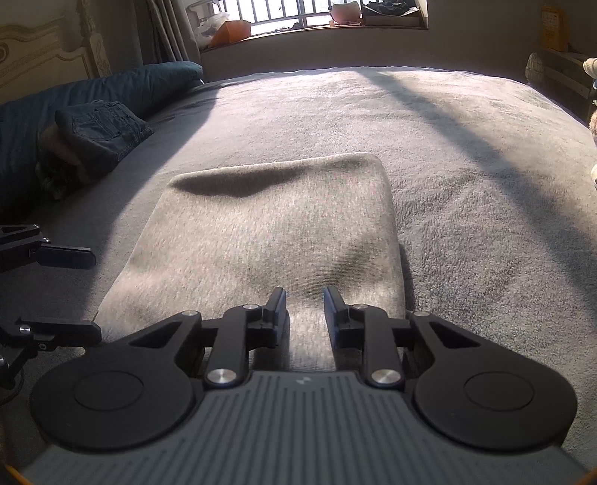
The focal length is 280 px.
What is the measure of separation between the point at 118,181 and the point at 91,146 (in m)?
0.151

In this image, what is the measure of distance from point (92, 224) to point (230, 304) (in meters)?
0.352

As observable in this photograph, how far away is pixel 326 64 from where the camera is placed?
1.421 m

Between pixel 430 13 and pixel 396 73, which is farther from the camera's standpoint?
pixel 430 13

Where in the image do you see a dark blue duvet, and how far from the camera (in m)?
(149, 82), 0.754 m

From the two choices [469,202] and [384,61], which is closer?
[469,202]

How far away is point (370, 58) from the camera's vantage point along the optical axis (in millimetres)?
1342

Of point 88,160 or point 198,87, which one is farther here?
point 198,87

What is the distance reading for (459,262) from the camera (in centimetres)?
21.3

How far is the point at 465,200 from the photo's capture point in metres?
0.267

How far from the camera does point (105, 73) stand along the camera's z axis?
3.535ft

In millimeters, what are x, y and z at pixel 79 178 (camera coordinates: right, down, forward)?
(-516, -123, 480)

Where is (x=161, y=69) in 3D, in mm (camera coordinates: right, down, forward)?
(-523, -596, 800)

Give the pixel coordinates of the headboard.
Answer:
(37,48)

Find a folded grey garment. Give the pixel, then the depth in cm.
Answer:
[268, 231], 20.8 cm

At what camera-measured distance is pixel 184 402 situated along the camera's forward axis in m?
0.044

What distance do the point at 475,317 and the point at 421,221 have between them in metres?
0.111

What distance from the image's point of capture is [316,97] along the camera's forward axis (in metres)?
0.585

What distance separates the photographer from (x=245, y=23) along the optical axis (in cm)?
146.9

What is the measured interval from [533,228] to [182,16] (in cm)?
198.8
